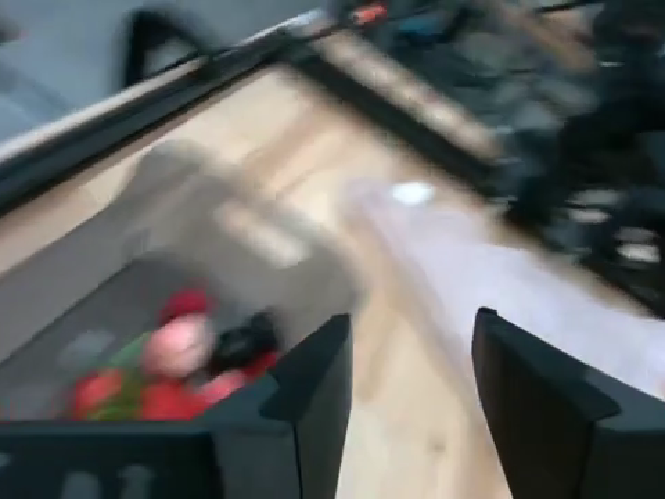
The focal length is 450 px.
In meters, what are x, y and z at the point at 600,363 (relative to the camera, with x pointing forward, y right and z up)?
(0.396, 0.250, -0.107)

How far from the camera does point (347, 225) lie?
376 mm

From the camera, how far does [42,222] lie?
0.878 ft

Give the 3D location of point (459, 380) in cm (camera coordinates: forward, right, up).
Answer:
(32.3, 9.4, -9.6)

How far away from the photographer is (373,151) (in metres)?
0.462

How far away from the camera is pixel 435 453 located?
278 mm

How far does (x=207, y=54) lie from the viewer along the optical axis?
0.407 m

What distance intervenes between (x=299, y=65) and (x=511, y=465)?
0.488 meters

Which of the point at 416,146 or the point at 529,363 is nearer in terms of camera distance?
the point at 529,363

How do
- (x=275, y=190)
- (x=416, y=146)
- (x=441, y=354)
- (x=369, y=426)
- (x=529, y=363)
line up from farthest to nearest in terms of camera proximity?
(x=416, y=146) → (x=275, y=190) → (x=441, y=354) → (x=369, y=426) → (x=529, y=363)

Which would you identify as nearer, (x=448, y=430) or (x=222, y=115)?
(x=448, y=430)

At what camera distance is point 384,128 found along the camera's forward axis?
1.649 feet

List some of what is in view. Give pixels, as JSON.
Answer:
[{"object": "produce", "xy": [150, 381]}]

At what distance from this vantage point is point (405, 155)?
483mm

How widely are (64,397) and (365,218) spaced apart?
251mm

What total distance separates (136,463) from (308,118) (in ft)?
1.438

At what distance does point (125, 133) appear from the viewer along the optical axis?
0.326m

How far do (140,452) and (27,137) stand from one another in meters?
0.303
